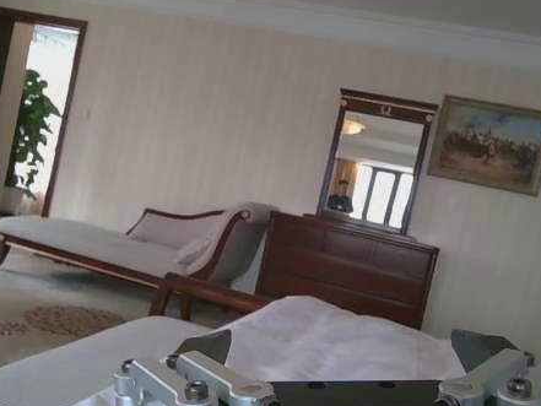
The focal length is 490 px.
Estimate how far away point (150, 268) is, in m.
3.138
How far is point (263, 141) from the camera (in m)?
3.782
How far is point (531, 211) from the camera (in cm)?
342.7
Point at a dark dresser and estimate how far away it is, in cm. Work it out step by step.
Location: (367, 271)
Edge pixels: (264, 250), (429, 286)
Size in pixels = sqrt((429 - 264)^2 + (286 - 250)^2) = 169 px
True size ≈ 112.0 cm
Depth = focal length * true size / size in pixels = 490 * 112.0 / 169 = 324.7 cm
